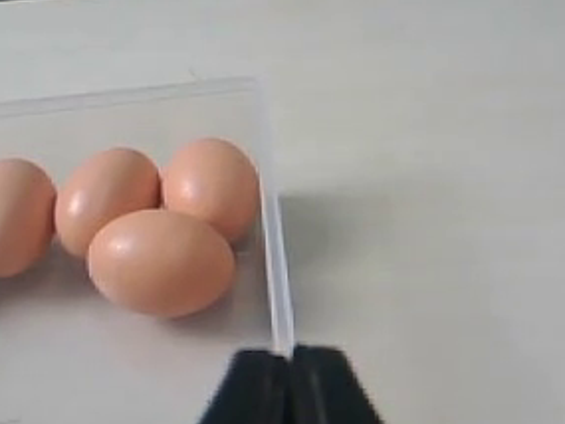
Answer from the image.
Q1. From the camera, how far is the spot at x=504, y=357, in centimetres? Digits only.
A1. 35.7

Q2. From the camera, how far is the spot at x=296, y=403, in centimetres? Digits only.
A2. 10.1

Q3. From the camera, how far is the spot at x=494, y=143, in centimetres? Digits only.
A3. 48.1

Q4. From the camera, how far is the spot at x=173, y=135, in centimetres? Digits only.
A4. 46.8

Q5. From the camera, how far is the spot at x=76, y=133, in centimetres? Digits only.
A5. 45.6

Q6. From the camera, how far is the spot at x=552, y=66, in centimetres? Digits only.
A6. 53.8

